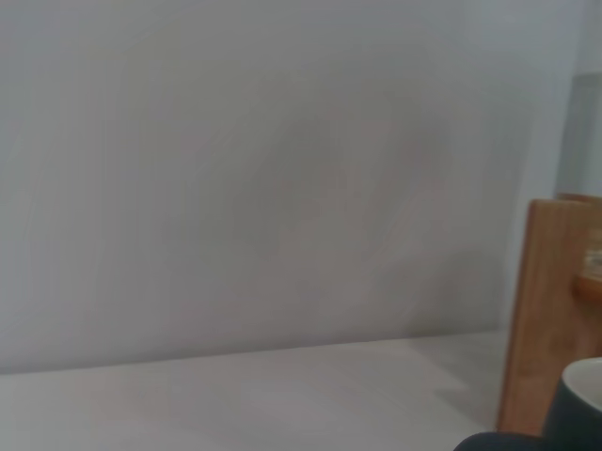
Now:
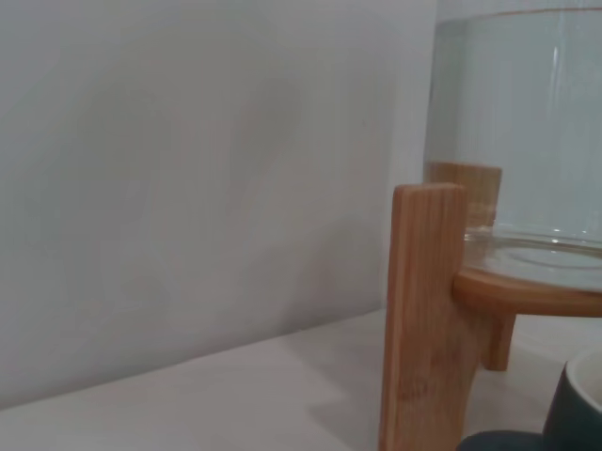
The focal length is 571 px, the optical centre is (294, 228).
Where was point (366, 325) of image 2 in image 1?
[484, 340]
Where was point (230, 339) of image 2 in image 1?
[363, 333]
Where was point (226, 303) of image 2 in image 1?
[363, 301]
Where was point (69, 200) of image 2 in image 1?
[258, 198]
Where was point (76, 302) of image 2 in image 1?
[252, 279]
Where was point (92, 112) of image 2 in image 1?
[284, 133]
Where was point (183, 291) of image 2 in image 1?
[331, 285]
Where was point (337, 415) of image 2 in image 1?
[459, 397]
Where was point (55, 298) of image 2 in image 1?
[239, 273]
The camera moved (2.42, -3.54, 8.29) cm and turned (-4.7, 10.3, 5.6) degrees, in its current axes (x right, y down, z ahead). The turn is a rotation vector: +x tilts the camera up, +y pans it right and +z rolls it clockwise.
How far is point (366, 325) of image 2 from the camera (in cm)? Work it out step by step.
Match in image 1: (484, 340)
Lens distortion: small
Corrected for the turn = (484, 340) rotated by (4.7, -10.3, -5.6) degrees = (381, 275)
Disparity in y = 275 − 325 = -50 px
Pixels from centre = 275 − 228 = 47 px
Depth = (focal length × move down − pixels from centre × move ahead) ÷ disparity = (571 × (-3.54) − 47 × 8.29) ÷ (-50) = (-2021.34 − 389.63) ÷ (-50) = -2410.97 ÷ (-50) = 48.2 cm
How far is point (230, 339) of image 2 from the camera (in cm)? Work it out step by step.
Match in image 1: (363, 333)
Lens distortion: small
Corrected for the turn = (363, 333) rotated by (4.7, -10.3, -5.6) degrees = (267, 282)
Disparity in y = 282 − 339 = -57 px
Pixels from centre = 282 − 228 = 54 px
Depth = (focal length × move down − pixels from centre × move ahead) ÷ disparity = (571 × (-3.54) − 54 × 8.29) ÷ (-57) = (-2021.34 − 447.66) ÷ (-57) = -2469 ÷ (-57) = 43.3 cm
